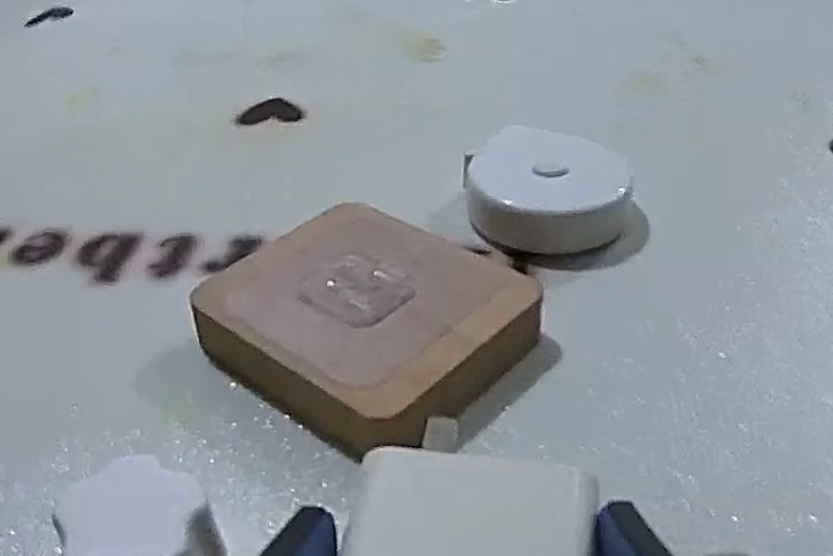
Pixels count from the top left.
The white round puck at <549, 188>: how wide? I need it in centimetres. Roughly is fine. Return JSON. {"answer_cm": 5}
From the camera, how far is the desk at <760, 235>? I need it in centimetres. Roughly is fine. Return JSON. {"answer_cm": 27}
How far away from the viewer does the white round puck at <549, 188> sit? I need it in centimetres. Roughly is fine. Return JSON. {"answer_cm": 26}
